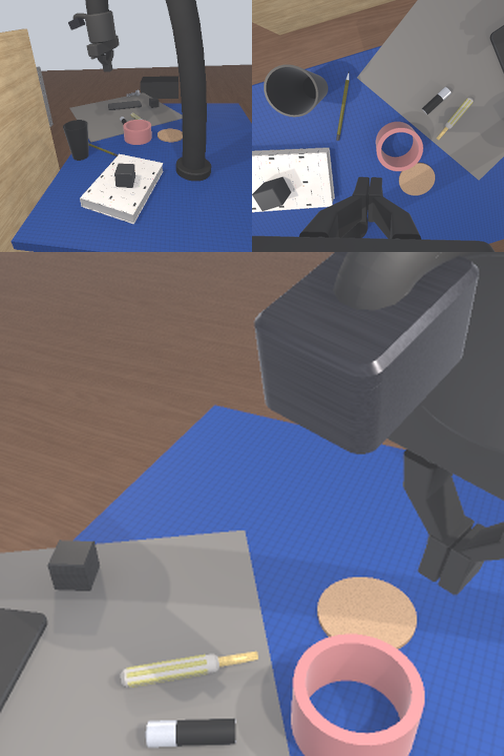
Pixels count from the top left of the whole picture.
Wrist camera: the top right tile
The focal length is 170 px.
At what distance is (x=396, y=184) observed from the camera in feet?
1.366

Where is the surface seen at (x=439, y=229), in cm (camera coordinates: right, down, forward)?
(16.9, 28.5, 46.2)

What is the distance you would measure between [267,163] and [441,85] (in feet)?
1.280

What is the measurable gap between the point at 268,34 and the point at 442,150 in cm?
117.1

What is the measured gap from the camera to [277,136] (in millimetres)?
371

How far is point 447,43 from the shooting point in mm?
332

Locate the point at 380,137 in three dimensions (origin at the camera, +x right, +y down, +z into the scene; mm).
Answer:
(5, 24, 335)

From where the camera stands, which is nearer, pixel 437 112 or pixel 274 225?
pixel 437 112

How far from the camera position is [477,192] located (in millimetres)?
434

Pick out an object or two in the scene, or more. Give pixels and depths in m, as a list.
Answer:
- book (288, 164): 0.360 m
- coaster (417, 179): 0.411 m
- screwdriver (456, 115): 0.358 m
- cube (271, 193): 0.331 m
- cup (294, 90): 0.312 m
- battery (436, 100): 0.344 m

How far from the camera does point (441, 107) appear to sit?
0.367m

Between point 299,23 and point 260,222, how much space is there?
3.148 ft

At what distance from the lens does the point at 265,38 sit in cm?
103.8

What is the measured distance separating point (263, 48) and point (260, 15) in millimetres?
340

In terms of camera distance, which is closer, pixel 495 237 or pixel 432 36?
pixel 432 36

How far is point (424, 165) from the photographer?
401 millimetres

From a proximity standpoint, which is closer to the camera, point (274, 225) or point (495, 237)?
point (274, 225)

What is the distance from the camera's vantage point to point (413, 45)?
13.02 inches
